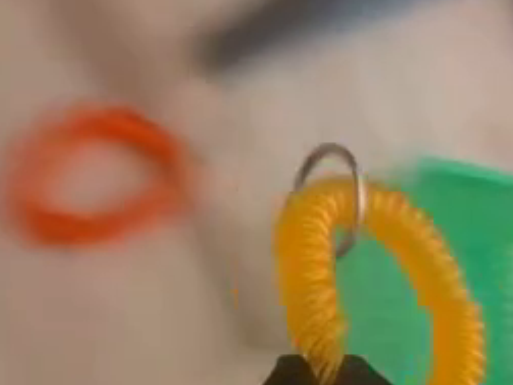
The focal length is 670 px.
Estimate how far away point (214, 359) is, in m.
0.23
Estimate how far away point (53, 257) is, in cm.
19.6
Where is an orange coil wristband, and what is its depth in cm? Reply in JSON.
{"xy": [104, 125], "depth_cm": 20.8}
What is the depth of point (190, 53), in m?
0.23
